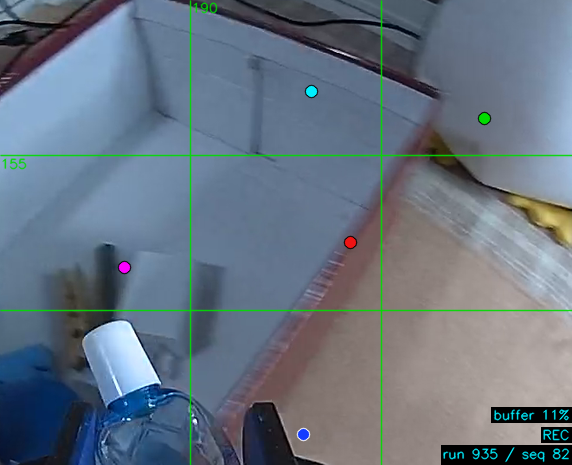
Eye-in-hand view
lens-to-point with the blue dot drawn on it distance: 24.5 centimetres
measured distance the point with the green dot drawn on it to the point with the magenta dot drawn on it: 23.2 centimetres
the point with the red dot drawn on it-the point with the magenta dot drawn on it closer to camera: the point with the red dot drawn on it
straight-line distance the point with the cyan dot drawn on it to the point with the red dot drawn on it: 12.3 centimetres
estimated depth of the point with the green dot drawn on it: 30.8 centimetres
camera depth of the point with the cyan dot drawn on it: 28.1 centimetres
